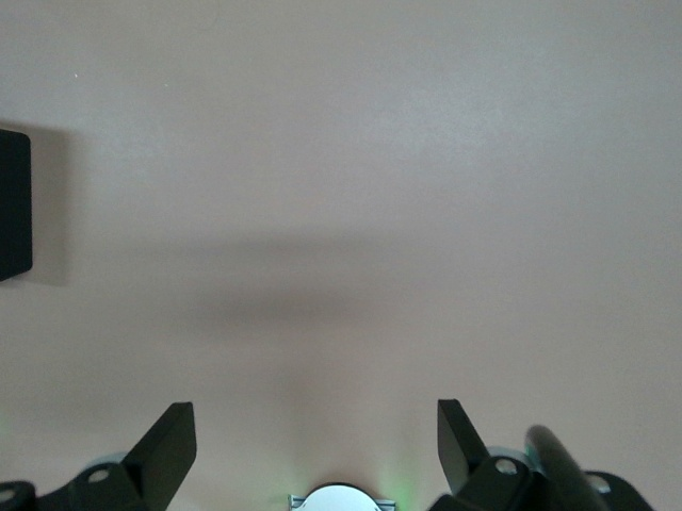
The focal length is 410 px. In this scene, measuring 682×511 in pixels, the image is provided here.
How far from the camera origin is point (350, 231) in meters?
0.622

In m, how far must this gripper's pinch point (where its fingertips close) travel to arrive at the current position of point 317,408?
0.561

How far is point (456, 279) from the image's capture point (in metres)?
0.621

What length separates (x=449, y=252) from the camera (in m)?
0.614

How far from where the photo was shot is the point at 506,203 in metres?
0.591

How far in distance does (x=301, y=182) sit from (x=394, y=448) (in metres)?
0.465

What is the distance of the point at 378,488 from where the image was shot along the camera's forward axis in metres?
0.709

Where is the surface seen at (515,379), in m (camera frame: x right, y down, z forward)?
(0.269, 0.192, 0.643)

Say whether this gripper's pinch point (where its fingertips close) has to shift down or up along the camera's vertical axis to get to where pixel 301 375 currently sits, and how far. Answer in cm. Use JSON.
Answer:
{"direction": "down", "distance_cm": 13.5}

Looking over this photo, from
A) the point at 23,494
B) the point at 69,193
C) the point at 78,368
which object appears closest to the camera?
the point at 23,494

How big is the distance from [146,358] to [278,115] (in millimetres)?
464

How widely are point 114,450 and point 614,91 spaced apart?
3.266 ft

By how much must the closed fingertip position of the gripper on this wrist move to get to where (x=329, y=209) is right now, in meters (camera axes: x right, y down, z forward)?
(-0.010, -0.132, 0.455)

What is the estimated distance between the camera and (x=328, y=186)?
61.2 cm

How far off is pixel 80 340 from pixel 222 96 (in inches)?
19.05

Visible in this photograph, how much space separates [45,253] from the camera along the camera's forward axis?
683mm

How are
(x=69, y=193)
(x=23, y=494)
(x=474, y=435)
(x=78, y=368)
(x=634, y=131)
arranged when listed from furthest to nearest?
(x=78, y=368) → (x=69, y=193) → (x=634, y=131) → (x=474, y=435) → (x=23, y=494)

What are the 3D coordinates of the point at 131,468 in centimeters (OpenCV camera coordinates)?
(-5.9, 5.9, 11.3)

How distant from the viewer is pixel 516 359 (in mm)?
637

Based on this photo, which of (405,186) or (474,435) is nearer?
(474,435)

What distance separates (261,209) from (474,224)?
12.55 inches

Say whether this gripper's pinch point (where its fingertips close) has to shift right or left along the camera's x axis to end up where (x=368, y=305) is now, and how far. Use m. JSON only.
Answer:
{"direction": "right", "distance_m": 0.049}

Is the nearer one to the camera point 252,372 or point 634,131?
point 634,131

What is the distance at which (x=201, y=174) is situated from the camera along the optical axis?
62.8cm

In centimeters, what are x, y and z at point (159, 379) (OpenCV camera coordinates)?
(-31.9, 21.2, 70.9)

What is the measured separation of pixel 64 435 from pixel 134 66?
66.5 cm
